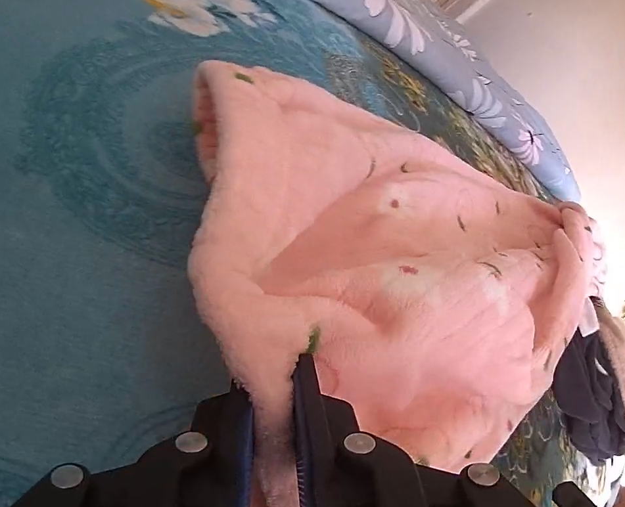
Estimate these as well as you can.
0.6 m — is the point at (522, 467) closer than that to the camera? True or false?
True

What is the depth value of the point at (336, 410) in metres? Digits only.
0.093

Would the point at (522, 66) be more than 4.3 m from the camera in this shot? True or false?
False

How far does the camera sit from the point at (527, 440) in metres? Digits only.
0.304

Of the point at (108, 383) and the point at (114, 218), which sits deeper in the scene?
point at (114, 218)

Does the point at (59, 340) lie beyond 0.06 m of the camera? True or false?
True

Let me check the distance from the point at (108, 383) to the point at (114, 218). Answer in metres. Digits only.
0.072

